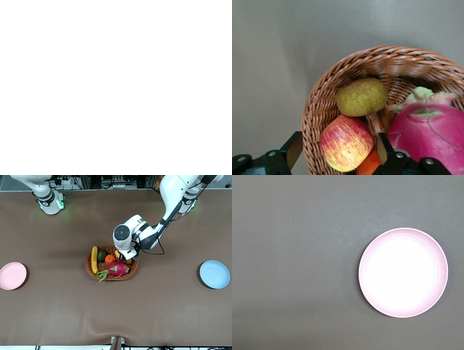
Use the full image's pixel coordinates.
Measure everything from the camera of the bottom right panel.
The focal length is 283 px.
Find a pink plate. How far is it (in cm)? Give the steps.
Location: (403, 272)
Edges: (359, 284), (447, 262)
Size in the image = √((447 - 359)² + (284 - 262)²) = 91 px
Actual size ≈ 20.0 cm
Distance from the camera = focal length × actual size / size in the image = 283 × 20.0 / 91 = 62.2 cm
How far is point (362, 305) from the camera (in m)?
0.65
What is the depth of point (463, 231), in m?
0.63
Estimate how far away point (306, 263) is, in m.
0.65
